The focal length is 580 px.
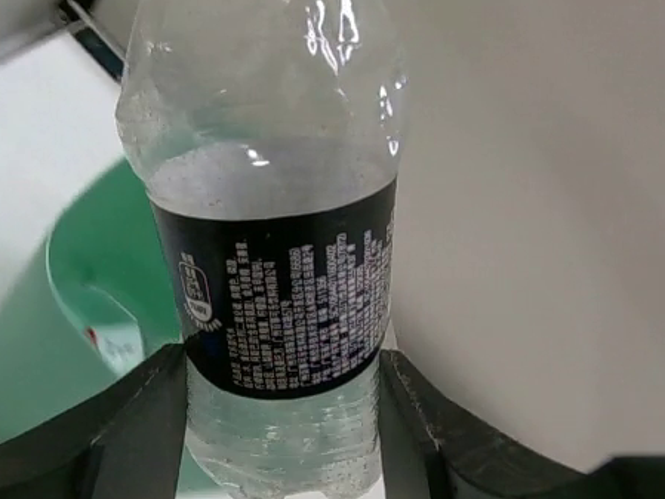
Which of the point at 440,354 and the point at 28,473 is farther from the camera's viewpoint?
the point at 440,354

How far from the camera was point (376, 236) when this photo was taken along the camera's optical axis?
0.117 meters

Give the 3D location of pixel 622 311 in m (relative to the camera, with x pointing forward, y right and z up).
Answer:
(0.714, 0.351, -0.076)

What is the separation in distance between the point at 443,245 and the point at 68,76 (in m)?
0.483

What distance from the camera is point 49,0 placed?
689 millimetres

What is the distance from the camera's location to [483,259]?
2.426 ft

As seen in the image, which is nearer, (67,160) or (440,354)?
(67,160)

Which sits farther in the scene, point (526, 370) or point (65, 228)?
point (526, 370)

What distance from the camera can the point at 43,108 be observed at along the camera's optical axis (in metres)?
0.609

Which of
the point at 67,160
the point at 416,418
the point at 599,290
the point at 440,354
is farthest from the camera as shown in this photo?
the point at 440,354

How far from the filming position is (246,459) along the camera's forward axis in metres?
0.133

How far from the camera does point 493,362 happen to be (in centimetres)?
83.4

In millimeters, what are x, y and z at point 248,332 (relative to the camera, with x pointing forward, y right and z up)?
(115, -17, -17)

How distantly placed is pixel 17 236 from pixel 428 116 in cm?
43.9

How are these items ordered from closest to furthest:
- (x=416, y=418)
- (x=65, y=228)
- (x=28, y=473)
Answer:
(x=28, y=473) < (x=416, y=418) < (x=65, y=228)

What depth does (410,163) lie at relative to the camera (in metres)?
0.696

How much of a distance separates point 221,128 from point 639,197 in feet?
2.039

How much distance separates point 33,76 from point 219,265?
0.615m

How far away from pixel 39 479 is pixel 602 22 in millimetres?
602

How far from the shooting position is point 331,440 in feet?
0.432

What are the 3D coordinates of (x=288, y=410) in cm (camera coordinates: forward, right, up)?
(12.4, -1.0, -3.5)

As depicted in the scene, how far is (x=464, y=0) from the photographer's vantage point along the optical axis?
577 millimetres

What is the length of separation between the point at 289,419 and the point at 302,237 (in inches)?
1.74
